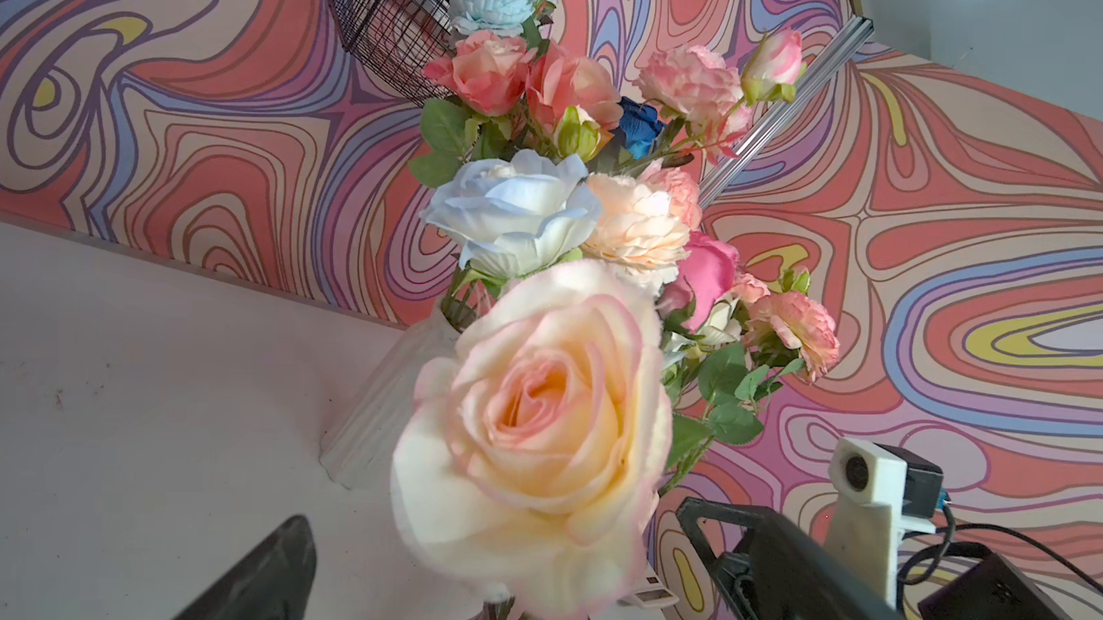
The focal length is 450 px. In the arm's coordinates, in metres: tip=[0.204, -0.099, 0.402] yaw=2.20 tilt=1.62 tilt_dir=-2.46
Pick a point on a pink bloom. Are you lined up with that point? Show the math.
Pink bloom: at (487, 72)
Where the gripper would land if lowered straight down: (483, 589)
Error right in the image ≈ -0.084 m
Error up in the image ≈ 0.299 m
Image right, in the arm's axes = (cos(yaw), sin(yaw)) = (cos(2.20), sin(2.20)) = (-0.589, 0.808)
Image up, in the arm's axes = (-sin(yaw), cos(yaw)) = (-0.808, -0.589)
Move = error right × image right + error up × image up = -0.084 × (-0.589, 0.808) + 0.299 × (-0.808, -0.589) = (-0.192, -0.244) m
Target = tip + move = (0.204, -0.099) + (-0.192, -0.244) = (0.012, -0.343) m
Distance to move = √((-0.192)² + (-0.244)²) = 0.310 m
Lined up (within 0.02 m)? 0.310 ≥ 0.02, so no
